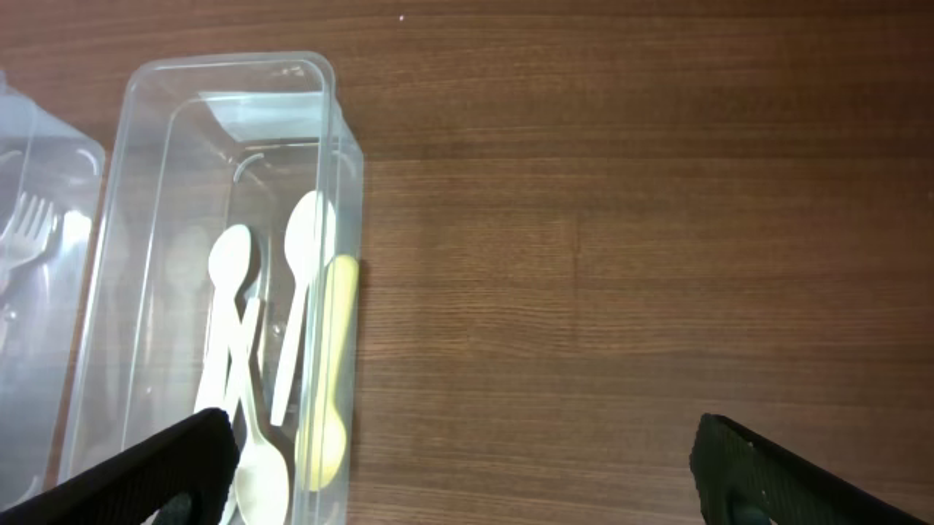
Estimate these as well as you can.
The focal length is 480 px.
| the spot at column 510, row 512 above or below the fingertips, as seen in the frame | below |
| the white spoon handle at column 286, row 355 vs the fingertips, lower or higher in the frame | higher |
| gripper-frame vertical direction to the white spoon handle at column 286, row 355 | down |
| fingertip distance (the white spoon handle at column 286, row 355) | 27.9 centimetres |
